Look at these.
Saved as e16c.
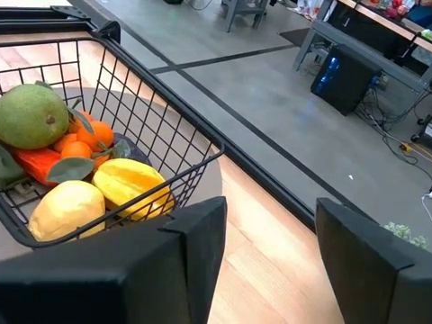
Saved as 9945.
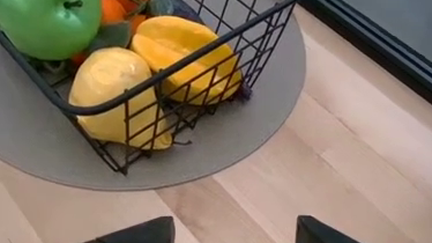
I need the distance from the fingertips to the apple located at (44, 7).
Approx. 24.1 cm.
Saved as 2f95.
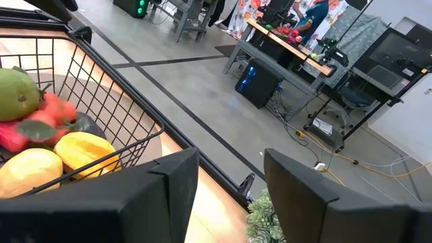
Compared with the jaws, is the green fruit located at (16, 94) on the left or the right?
Left.
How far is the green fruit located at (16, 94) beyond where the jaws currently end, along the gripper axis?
Approx. 21.6 cm.
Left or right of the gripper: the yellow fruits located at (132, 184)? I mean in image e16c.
Left.
